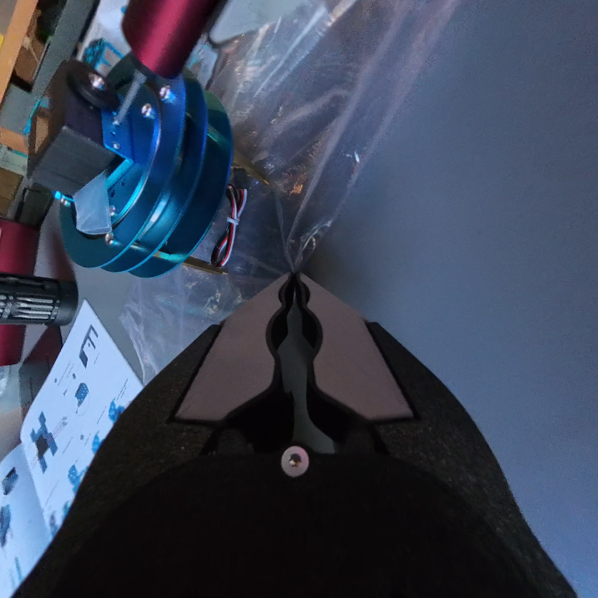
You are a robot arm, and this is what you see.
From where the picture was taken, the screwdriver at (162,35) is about 8.0 centimeters away.
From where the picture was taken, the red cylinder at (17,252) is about 35.6 centimeters away.
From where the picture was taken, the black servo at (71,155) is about 10.8 centimeters away.
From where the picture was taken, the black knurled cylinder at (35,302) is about 27.1 centimeters away.
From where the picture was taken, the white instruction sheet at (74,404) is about 26.8 centimeters away.
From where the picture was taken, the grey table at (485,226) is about 11.3 centimeters away.
